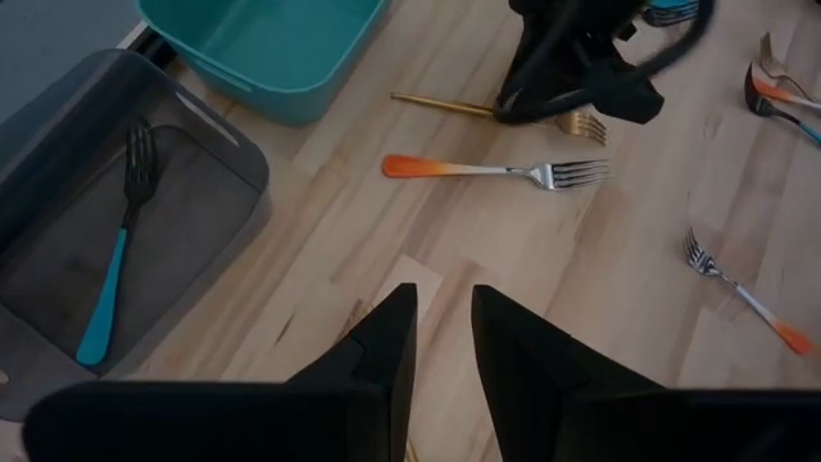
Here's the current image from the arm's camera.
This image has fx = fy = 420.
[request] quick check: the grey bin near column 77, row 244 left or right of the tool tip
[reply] Left.
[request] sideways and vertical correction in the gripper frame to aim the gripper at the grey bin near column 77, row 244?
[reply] Left: 10.2 in, then down: 2.2 in.
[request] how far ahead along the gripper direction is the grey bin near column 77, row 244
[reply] Approx. 7.3 in.
